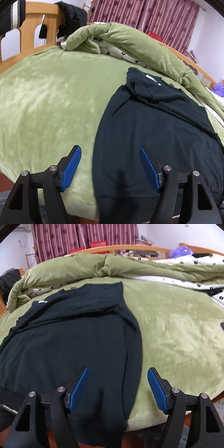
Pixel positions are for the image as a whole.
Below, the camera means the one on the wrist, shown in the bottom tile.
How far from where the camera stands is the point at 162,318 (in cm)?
26.5

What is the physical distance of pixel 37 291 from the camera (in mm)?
636

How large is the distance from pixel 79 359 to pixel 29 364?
5.67 inches

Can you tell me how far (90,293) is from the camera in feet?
1.42

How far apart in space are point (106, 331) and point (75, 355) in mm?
88

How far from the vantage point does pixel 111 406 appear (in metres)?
0.12

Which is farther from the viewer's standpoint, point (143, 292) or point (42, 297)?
point (42, 297)

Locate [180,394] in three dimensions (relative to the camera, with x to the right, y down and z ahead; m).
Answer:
(0.053, 0.045, 0.061)

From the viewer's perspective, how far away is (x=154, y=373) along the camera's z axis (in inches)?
3.76

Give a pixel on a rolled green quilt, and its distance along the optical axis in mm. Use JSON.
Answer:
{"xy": [116, 266], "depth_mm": 556}

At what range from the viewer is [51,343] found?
0.780 feet

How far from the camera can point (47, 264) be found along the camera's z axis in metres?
0.55

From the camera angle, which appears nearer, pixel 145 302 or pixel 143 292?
pixel 145 302

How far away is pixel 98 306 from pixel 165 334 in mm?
193

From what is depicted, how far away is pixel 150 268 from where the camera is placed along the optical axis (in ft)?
1.60

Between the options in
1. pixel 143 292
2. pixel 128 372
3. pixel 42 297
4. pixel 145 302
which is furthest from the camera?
pixel 42 297

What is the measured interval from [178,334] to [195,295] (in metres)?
0.36

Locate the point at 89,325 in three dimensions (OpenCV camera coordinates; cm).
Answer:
(-5.7, -2.7, 26.6)
